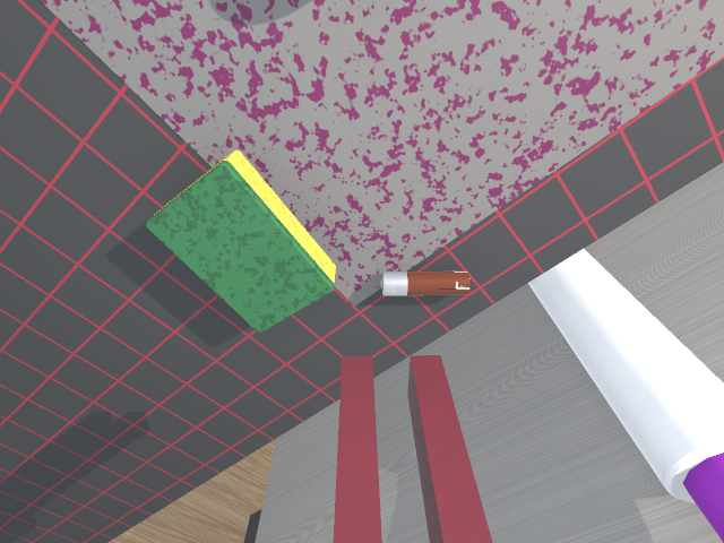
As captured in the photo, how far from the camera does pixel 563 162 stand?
0.668 feet

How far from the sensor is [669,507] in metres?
0.367

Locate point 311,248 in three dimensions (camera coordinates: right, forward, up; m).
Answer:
(-0.027, 0.215, 0.013)

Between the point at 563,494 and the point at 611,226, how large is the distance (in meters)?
0.352

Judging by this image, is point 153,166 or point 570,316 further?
point 570,316

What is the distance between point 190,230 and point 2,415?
0.848ft

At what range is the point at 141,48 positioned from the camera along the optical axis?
17.7cm

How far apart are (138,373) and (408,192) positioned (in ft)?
0.752

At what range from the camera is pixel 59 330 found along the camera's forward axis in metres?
0.262

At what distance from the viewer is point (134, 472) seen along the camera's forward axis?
34.3 cm

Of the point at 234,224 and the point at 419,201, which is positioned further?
the point at 419,201

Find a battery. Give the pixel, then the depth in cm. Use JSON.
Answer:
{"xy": [424, 283], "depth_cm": 22.6}

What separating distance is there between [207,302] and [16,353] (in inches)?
5.78

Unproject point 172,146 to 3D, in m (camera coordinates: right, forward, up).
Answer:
(-0.096, 0.200, 0.063)

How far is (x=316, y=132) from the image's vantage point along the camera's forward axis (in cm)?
19.6

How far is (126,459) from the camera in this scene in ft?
1.095

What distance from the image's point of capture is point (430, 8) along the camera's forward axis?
17.0cm

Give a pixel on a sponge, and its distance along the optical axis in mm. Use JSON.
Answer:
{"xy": [244, 243], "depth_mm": 199}

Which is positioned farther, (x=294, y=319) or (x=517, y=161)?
(x=294, y=319)
